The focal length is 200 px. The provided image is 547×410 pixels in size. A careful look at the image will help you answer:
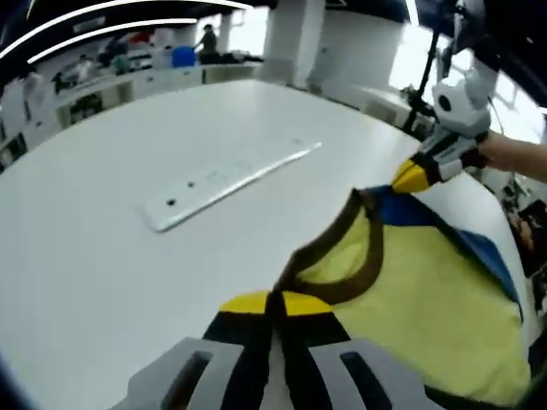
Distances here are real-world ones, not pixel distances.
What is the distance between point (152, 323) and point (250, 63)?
274.5cm

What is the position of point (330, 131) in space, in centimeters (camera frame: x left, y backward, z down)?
(-12.1, -40.5, -15.7)

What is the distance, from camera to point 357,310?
125mm

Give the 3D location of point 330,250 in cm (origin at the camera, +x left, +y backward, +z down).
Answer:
(-4.9, -16.6, 3.9)

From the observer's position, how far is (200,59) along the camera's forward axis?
1.897 metres

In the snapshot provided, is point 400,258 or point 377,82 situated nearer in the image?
point 400,258

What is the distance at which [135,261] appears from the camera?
0.133m

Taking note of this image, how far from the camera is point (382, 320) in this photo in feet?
0.389

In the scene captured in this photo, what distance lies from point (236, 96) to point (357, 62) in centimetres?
432.1

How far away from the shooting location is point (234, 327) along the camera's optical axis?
0.243 feet

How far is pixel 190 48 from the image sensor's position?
1610 mm

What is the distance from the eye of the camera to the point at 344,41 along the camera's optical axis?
3.194 m

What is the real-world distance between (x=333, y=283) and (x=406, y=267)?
0.274 feet

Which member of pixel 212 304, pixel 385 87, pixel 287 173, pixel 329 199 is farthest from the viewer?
pixel 385 87

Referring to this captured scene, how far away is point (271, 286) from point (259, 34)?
17.648 ft

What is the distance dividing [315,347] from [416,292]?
13.8 cm

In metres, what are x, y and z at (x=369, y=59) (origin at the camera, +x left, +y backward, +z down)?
(-2.024, -3.145, -3.073)

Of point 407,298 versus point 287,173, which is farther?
point 287,173

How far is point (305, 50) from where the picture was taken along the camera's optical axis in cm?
316.3

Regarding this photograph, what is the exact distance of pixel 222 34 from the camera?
3919 millimetres

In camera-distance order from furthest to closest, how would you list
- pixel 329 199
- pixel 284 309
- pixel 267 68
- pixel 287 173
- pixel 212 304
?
1. pixel 267 68
2. pixel 287 173
3. pixel 329 199
4. pixel 212 304
5. pixel 284 309

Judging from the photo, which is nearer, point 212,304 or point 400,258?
point 212,304

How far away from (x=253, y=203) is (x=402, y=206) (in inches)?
6.98
